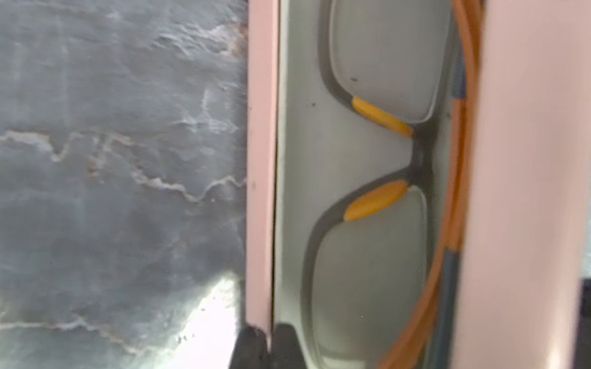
[request] How far away from the viewer does the point at <175, 62> sit? Tell me briefly.
[reply] 9.7 cm from the camera.
[request] dist the point at <140, 18> to the point at <175, 62>? Tell me briefly.
[reply] 1.3 cm or so.
[request] Let me know the depth of the point at <152, 225>. Answer in a sentence.
[reply] That's 10.6 cm.
[request] Find the depth of the point at <140, 18>. Answer in a sentence.
[reply] It's 9.1 cm away.
[request] How far away from the viewer does the point at <116, 333> sit? Tell me briefly.
[reply] Looks like 10.9 cm.
[request] Checking: how far is the point at <159, 203> from my camera right now? Tell me briefly.
[reply] Around 10.5 cm.
